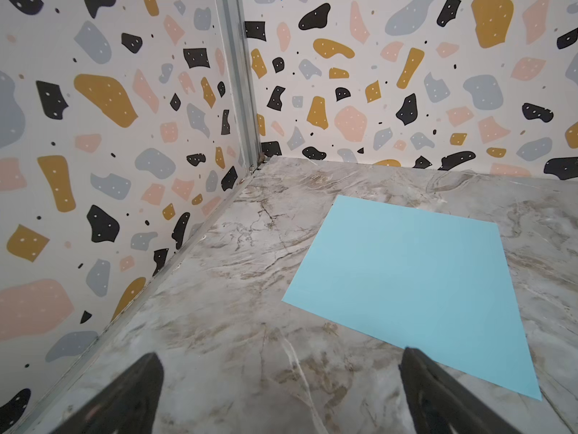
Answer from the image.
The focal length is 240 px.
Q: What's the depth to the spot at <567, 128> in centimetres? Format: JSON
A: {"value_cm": 37}
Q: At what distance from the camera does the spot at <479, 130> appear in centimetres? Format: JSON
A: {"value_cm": 40}
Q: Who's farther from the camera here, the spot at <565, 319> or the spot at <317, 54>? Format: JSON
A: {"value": "spot at <317, 54>"}
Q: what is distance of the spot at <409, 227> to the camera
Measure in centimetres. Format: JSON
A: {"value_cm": 31}
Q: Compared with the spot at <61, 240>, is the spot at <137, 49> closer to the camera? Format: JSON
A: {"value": false}
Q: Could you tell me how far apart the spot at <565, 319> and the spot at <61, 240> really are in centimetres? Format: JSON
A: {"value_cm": 46}
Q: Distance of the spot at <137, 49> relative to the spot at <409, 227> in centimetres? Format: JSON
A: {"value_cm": 38}
